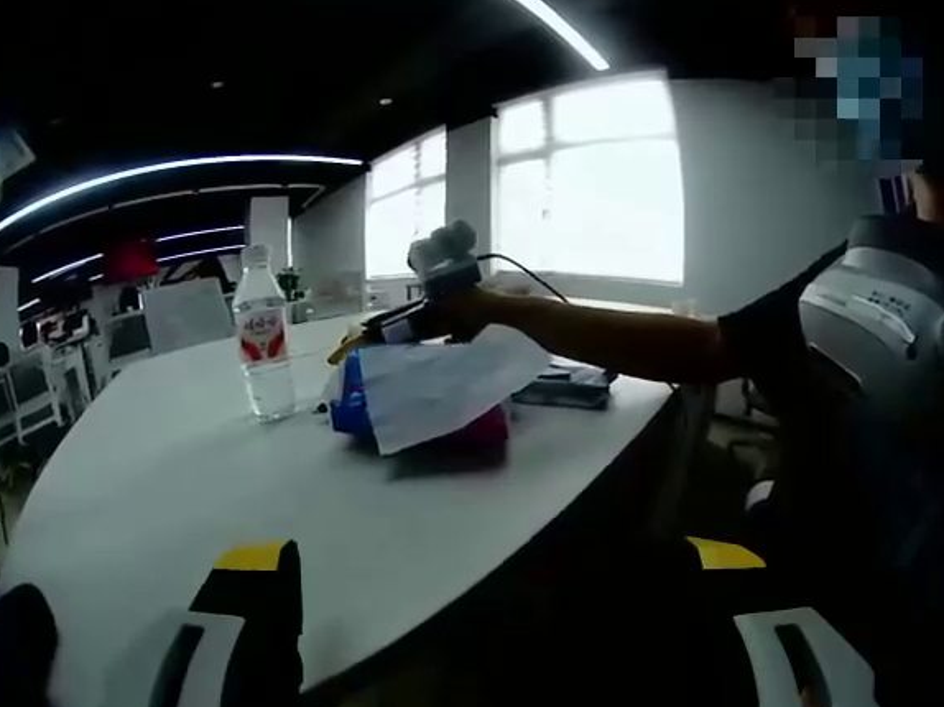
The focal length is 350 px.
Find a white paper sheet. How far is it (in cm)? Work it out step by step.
Position in the image: (425, 392)
Edge pixels: (366, 403), (537, 373)
Size in pixels = √((537 - 366)² + (403 - 373)²) = 174 px
Real size ≈ 12.5 cm
Depth = focal length · real size / size in pixels = 350 · 12.5 / 174 = 25.1 cm
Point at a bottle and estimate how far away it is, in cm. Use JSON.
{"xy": [260, 306], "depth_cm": 27.0}
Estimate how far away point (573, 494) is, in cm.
20.5
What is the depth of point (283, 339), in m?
0.30
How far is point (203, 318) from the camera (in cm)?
109.8
